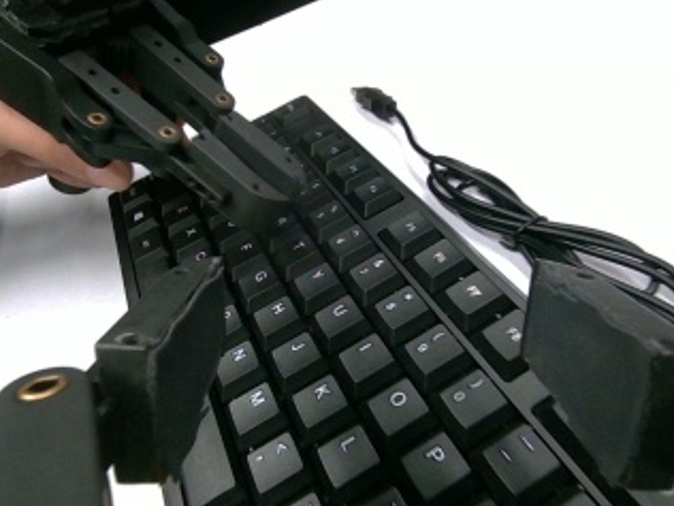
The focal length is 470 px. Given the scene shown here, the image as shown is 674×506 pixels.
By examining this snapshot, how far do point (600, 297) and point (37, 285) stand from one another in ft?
0.850

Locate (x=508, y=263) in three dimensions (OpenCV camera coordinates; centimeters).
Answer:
(6.8, 0.4, 18.4)

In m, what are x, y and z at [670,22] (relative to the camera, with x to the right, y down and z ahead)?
(0.197, -0.136, 0.276)

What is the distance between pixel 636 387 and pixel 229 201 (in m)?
0.140

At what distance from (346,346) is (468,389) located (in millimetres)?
42

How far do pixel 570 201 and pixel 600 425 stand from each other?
0.148 meters

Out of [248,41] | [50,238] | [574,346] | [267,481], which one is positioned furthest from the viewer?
[248,41]

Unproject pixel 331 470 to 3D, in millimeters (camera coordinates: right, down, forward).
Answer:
(-1, 59, 126)

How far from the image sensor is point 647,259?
0.519 feet

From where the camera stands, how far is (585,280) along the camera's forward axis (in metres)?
0.084

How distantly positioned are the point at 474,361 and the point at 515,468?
3.2 centimetres

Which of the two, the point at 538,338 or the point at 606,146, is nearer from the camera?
the point at 538,338

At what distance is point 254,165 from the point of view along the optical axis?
18.0 centimetres

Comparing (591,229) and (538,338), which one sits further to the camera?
(591,229)

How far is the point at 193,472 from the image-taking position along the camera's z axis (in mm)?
137

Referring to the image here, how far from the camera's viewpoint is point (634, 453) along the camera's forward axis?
6.6 centimetres

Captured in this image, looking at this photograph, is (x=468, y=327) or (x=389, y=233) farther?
(x=389, y=233)

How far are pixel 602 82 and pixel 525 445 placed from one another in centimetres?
21.5

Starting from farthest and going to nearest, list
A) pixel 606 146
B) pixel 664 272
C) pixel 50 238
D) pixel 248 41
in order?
pixel 248 41, pixel 50 238, pixel 606 146, pixel 664 272

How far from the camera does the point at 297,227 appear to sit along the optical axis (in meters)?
0.196

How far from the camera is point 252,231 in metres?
0.176

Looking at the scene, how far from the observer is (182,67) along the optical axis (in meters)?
0.184

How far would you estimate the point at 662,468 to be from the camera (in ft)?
0.218
